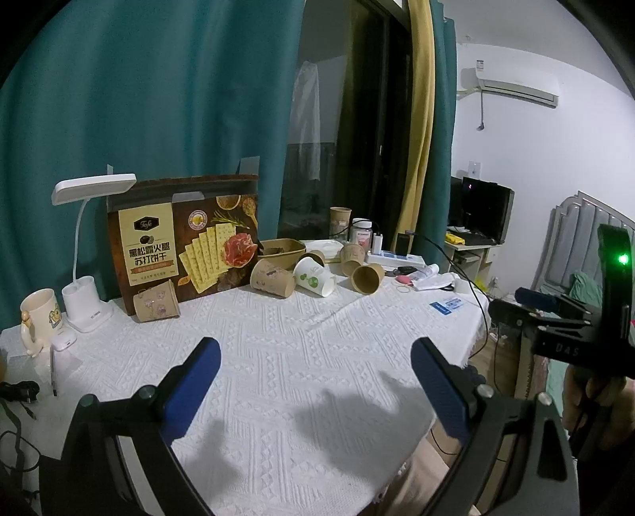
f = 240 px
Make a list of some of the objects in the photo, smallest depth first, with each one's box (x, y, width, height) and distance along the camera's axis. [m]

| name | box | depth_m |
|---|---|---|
| brown cracker box | [107, 174, 151, 141] | 0.462 |
| paper cup | [250, 259, 46, 39] | 0.524 |
| blue white card | [430, 298, 34, 17] | 0.535 |
| paper cup | [293, 256, 42, 41] | 0.553 |
| paper cup | [351, 263, 34, 32] | 0.591 |
| paper cup | [298, 250, 28, 17] | 0.614 |
| brown basket | [258, 238, 48, 32] | 0.645 |
| paper cup | [340, 244, 25, 33] | 0.661 |
| paper cup | [329, 207, 22, 34] | 0.823 |
| teal curtain | [412, 0, 45, 263] | 1.163 |
| black computer monitor | [462, 177, 52, 67] | 1.558 |

